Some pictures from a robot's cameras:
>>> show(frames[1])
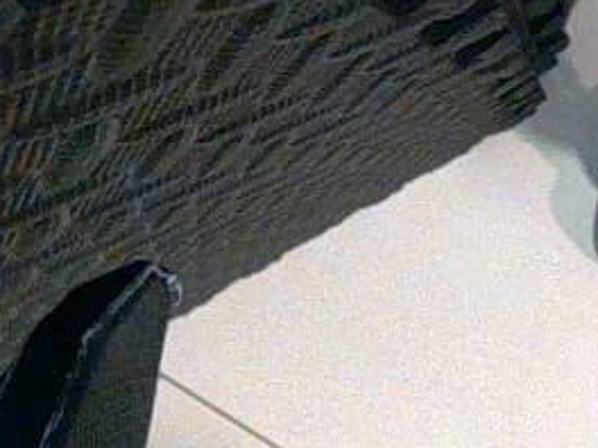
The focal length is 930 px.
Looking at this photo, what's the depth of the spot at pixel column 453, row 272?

66.8cm.

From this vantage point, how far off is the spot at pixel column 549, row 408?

68.2cm.

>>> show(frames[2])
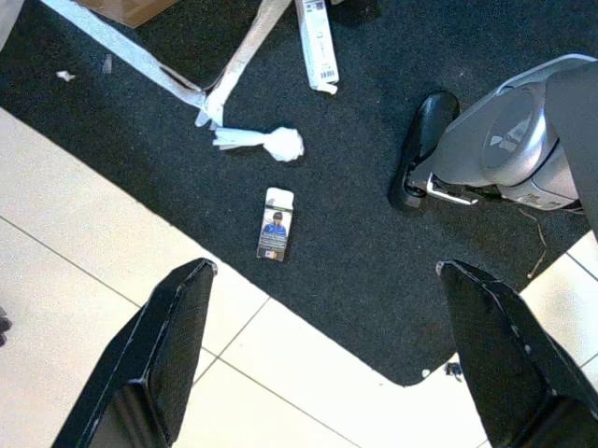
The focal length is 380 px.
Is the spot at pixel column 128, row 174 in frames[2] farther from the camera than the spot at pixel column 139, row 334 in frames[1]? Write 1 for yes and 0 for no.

1

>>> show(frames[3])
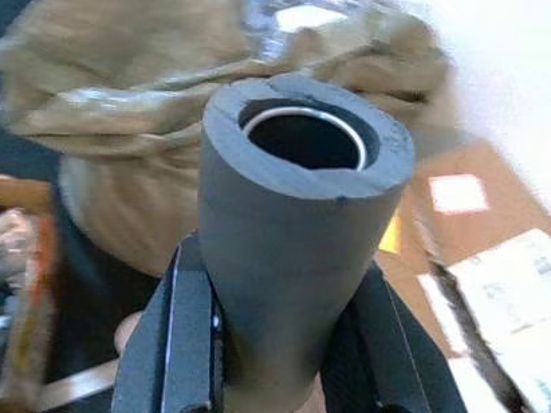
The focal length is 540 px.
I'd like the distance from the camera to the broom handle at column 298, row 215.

6.2cm.

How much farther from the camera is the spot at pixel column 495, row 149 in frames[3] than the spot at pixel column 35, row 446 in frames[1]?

71.2cm.

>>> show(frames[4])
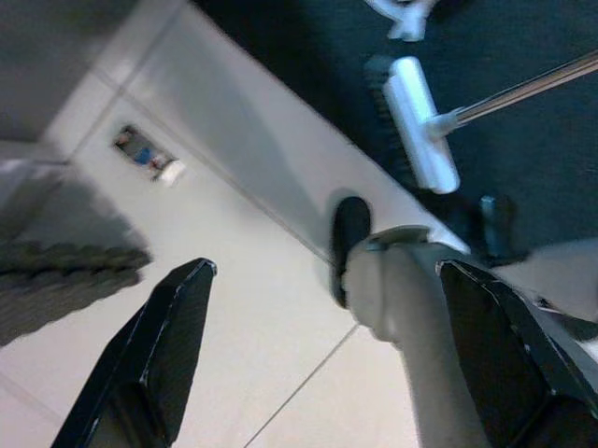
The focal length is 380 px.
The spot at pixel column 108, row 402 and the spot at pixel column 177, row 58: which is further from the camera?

The spot at pixel column 177, row 58.

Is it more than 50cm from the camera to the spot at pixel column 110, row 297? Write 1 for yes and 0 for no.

1

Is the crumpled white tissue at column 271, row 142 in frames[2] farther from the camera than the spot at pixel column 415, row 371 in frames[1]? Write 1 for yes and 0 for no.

0

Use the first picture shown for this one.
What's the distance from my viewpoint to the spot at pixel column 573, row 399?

67.7cm.

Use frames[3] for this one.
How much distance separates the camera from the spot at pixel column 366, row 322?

7.9cm.

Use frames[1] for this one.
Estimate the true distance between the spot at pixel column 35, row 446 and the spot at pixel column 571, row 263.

61.3cm.

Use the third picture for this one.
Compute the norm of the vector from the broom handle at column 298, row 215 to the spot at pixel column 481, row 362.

69.0cm.

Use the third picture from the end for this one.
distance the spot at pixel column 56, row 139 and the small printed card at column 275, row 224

39.6cm.

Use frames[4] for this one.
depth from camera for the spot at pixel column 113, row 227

68.6cm.

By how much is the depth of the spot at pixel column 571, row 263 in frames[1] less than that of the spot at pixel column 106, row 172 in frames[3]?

10.5cm.

